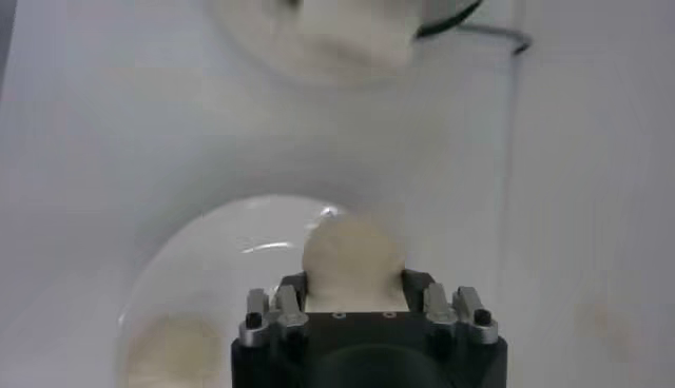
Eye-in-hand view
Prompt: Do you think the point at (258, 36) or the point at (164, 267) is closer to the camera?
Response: point at (164, 267)

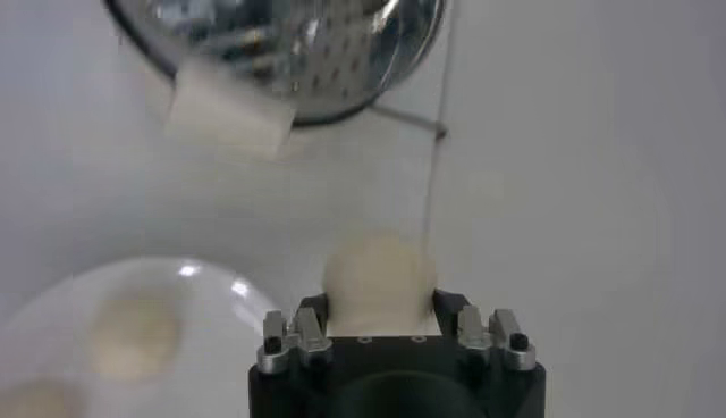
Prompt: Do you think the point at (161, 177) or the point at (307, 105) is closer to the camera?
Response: point at (307, 105)

